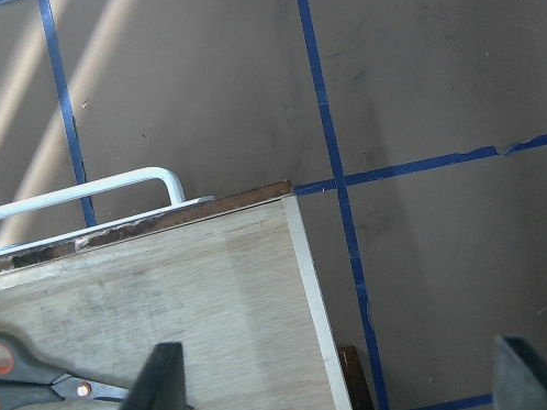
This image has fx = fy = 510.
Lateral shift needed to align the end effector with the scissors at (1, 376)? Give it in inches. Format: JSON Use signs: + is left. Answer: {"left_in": 9.0}
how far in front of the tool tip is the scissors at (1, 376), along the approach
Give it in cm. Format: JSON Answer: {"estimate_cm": 19.3}
